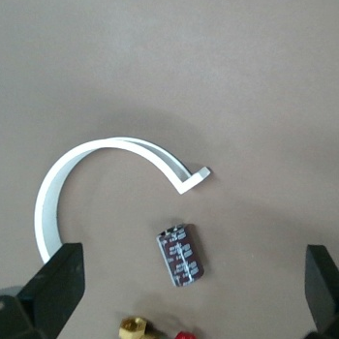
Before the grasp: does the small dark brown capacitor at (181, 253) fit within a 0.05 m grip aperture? yes
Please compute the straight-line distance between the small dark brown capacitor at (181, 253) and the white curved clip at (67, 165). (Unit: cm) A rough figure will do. Taking depth into account, the small dark brown capacitor at (181, 253) and the white curved clip at (67, 165) are 14 cm apart.
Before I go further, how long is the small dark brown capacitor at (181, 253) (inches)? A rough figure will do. At its longest, the small dark brown capacitor at (181, 253) measures roughly 2 in.
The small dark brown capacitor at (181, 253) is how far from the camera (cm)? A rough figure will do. The range from the camera to the small dark brown capacitor at (181, 253) is 33 cm.
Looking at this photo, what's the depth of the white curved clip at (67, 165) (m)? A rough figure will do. In camera coordinates, the white curved clip at (67, 165) has a depth of 0.35 m.
